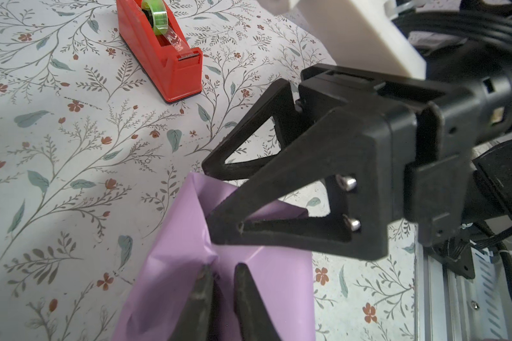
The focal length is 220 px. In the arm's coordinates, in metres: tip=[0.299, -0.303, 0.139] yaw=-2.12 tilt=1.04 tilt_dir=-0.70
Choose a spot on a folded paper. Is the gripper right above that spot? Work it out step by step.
Folded paper: pixel (283, 283)
Where the gripper would land: (224, 277)
Offset right in the picture ≈ 0.029 m
Offset up in the picture ≈ -0.002 m
Picture right, in the arm's axes = (cos(yaw), sin(yaw)) = (cos(-2.12), sin(-2.12)) = (-0.522, -0.853)
Picture up, in the arm's axes = (-sin(yaw), cos(yaw)) = (0.853, -0.522)
Move = offset right × picture right + offset up × picture up = 0.029 × (-0.522, -0.853) + (-0.002) × (0.853, -0.522) = (-0.017, -0.024) m
Goal = tip + move = (0.299, -0.303) + (-0.017, -0.024) = (0.282, -0.327) m
Length of the move = √((-0.017)² + (-0.024)²) = 0.029 m
Lined up (within 0.02 m)? 0.029 ≥ 0.02, so no
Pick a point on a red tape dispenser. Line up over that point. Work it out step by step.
Red tape dispenser: pixel (163, 51)
Where the gripper would land: (224, 277)
Offset right in the picture ≈ -0.060 m
Offset up in the picture ≈ 0.248 m
Picture right, in the arm's axes = (cos(yaw), sin(yaw)) = (cos(-2.12), sin(-2.12)) = (-0.522, -0.853)
Picture up, in the arm's axes = (-sin(yaw), cos(yaw)) = (0.853, -0.522)
Move = offset right × picture right + offset up × picture up = -0.060 × (-0.522, -0.853) + 0.248 × (0.853, -0.522) = (0.243, -0.078) m
Goal = tip + move = (0.299, -0.303) + (0.243, -0.078) = (0.542, -0.381) m
Length of the move = √(0.243² + (-0.078)²) = 0.255 m
Lined up before moving (within 0.02 m)? 0.255 ≥ 0.02, so no
